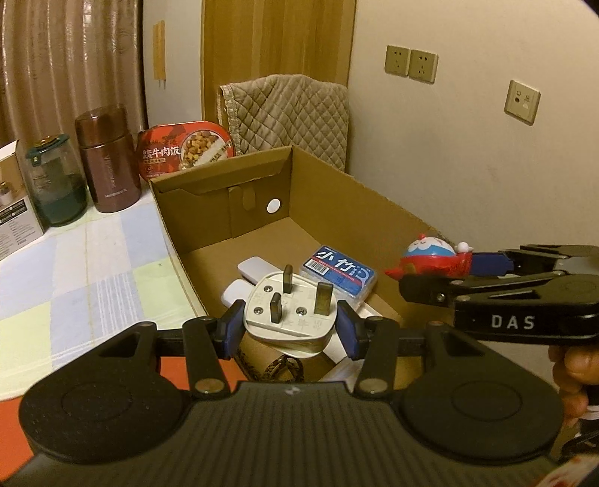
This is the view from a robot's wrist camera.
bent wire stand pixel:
Bent wire stand not visible
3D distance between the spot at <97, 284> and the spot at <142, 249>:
9.4 centimeters
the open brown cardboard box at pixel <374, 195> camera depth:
30.1 centimeters
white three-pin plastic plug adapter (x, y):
<286, 313>
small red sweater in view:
Nope
